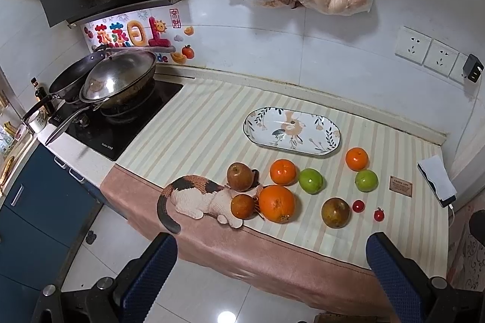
I'd like the distance from the camera to the small brown fruit at x=242, y=206.
47.8 centimetres
The large orange at x=276, y=204: how wide?
7.8 centimetres
Which is at a greater distance from the camera, the small orange at x=357, y=159 or the table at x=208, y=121?
The table
How far off is the wok at x=118, y=82 from the toy cat at x=197, y=195?
45.4 centimetres
width check, the brown-green round fruit at x=335, y=212 vs 10 centimetres: is it wider
No
Compute the norm of the vector from the mid-sized orange at x=283, y=172 to the large orange at x=276, y=204.
9.8 centimetres
What's the grasp width for the green apple?
6.7 centimetres
